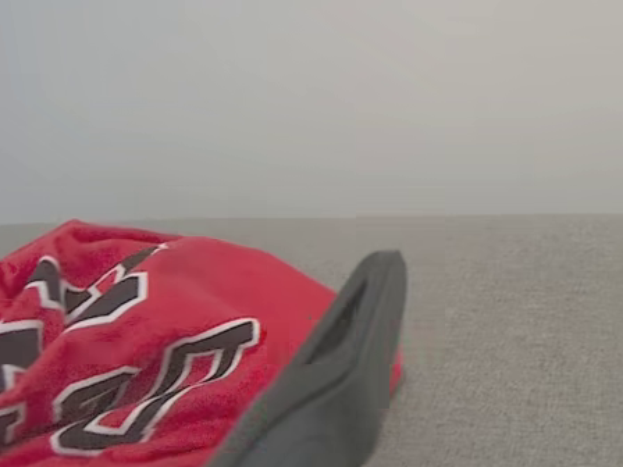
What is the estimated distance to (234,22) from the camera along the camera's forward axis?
24.88 inches

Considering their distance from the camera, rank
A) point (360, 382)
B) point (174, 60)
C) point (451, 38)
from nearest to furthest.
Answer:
point (360, 382), point (451, 38), point (174, 60)

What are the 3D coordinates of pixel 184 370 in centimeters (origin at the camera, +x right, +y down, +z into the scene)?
(-3.9, 4.4, 25.8)

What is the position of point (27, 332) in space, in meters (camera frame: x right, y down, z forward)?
(-0.092, 0.032, 0.278)

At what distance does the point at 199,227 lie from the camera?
58.1 cm

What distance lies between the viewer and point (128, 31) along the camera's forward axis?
68.0cm

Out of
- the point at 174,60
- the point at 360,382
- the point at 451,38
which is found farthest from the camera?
the point at 174,60

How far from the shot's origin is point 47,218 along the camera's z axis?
855mm

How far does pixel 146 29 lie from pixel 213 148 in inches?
4.80

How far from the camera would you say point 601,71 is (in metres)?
0.52

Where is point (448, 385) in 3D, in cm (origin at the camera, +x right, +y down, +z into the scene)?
(6.0, 6.8, 31.5)

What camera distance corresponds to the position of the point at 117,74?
0.71 metres

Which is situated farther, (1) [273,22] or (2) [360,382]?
(1) [273,22]

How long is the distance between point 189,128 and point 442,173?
246 millimetres

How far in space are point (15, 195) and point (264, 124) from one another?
32.0cm

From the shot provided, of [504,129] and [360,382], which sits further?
[504,129]

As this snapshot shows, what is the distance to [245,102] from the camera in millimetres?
673

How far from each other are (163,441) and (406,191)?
1.447ft

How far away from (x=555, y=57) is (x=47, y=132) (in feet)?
1.69

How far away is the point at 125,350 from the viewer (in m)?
0.25

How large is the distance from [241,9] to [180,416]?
0.45 meters

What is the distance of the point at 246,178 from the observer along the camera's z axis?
720 mm
